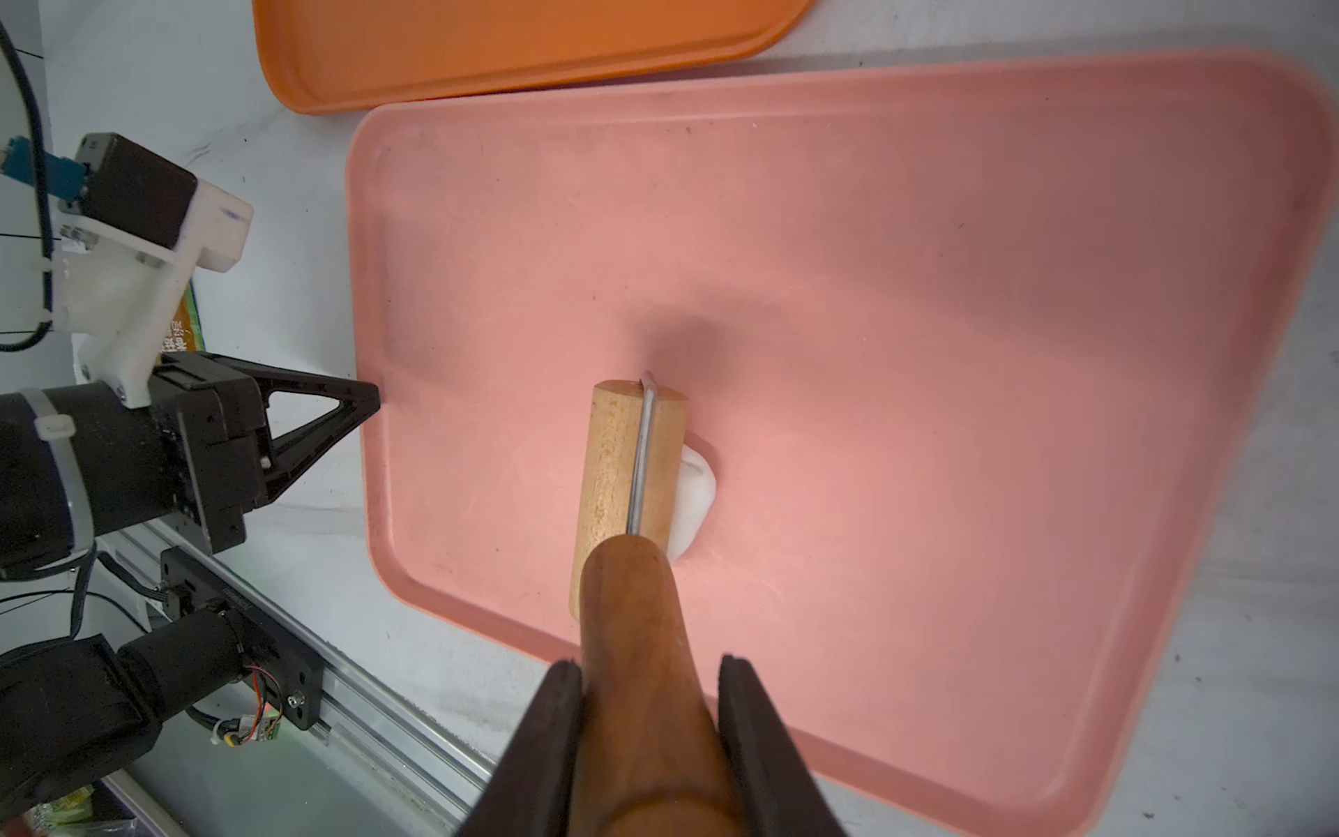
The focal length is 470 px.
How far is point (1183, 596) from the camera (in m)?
0.166
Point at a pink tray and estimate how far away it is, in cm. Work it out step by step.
Position in the image: (942, 254)
Opposite edges: (837, 72), (878, 798)
Span in pixels = sqrt((878 - 837)^2 + (798 - 72)^2) = 727 px
Actual span ≈ 28.9 cm
Depth = focal length * actual span / span in pixels = 470 * 28.9 / 727 = 18.7 cm
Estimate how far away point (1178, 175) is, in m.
0.147
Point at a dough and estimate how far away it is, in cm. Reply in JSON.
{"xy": [693, 492], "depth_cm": 20.6}
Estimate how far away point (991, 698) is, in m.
0.195
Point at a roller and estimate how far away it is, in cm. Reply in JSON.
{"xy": [611, 471], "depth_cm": 17.2}
